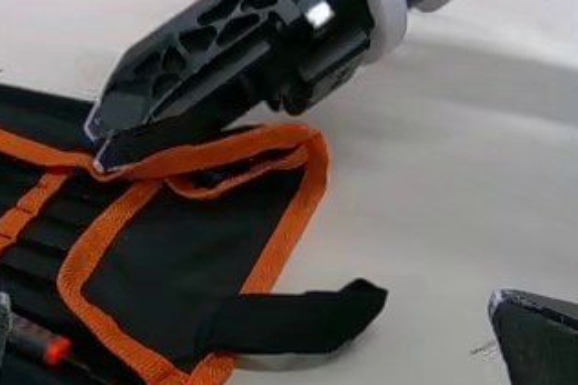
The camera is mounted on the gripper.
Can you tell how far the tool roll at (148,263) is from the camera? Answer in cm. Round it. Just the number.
24
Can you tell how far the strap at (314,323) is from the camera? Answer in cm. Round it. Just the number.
22
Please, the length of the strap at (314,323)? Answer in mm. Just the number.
55
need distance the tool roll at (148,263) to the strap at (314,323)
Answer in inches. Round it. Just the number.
2
